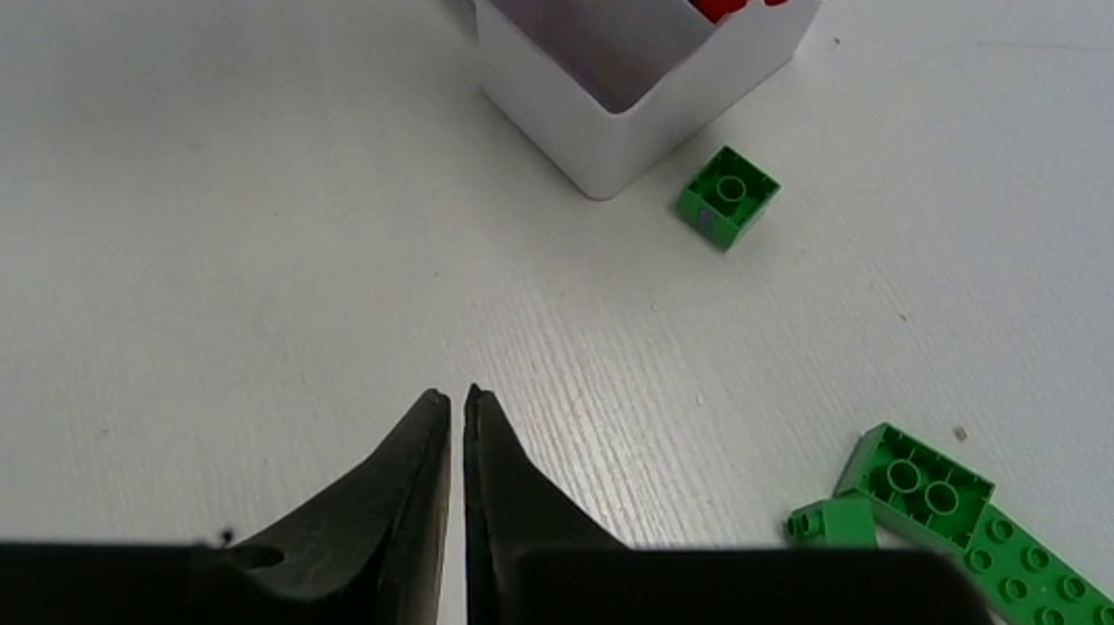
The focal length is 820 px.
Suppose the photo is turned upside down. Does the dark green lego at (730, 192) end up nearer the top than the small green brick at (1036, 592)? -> No.
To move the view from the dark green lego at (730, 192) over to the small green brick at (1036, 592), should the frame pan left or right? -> Right.
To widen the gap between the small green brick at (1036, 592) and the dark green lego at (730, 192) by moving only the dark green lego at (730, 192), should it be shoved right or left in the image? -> Left.
